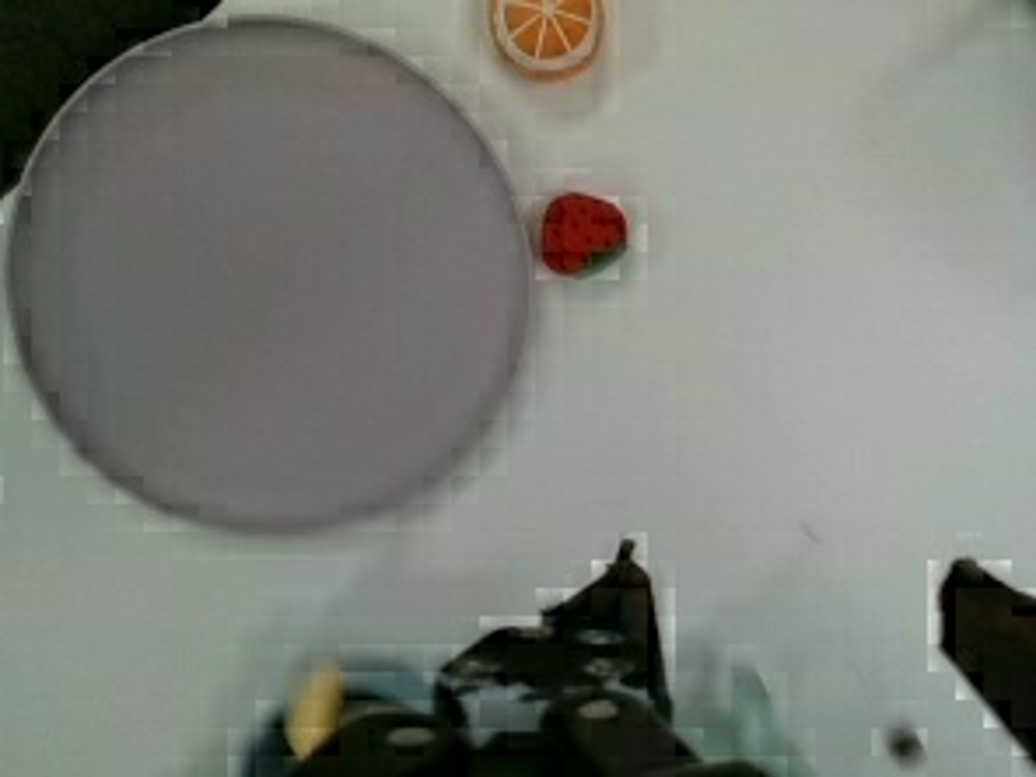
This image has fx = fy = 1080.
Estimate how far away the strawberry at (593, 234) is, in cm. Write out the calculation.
Actual size: about 4.3 cm
Edge pixels: (540, 234), (628, 234)
Size in pixels = 628 - 540 = 88 px
Depth = focal length * actual size / size in pixels = 1080 * 4.3 / 88 = 52.8 cm
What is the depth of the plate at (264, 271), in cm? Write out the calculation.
Actual size: about 25.3 cm
Edge pixels: (10, 307), (528, 243)
Size in pixels = sqrt((528 - 10)^2 + (307 - 243)^2) = 522 px
Depth = focal length * actual size / size in pixels = 1080 * 25.3 / 522 = 52.3 cm
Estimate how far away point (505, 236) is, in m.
0.53
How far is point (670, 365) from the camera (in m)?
0.54
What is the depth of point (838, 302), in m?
0.54
